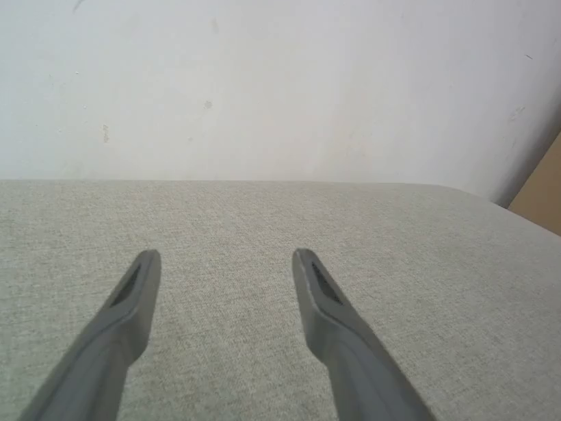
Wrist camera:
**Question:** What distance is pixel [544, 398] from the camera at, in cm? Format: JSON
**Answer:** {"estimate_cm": 17.7}

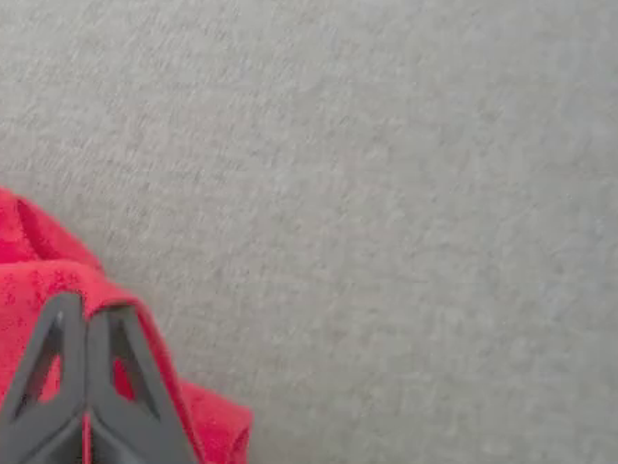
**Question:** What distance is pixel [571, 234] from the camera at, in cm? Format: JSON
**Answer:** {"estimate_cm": 23.0}

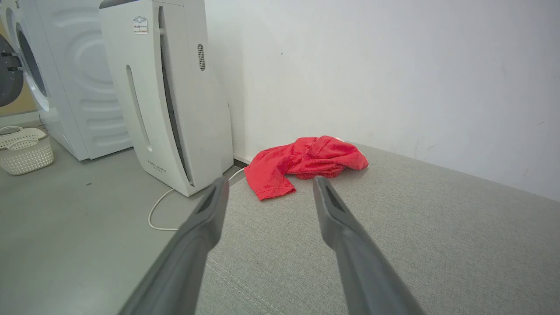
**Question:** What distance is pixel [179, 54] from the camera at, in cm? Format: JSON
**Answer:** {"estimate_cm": 70.8}

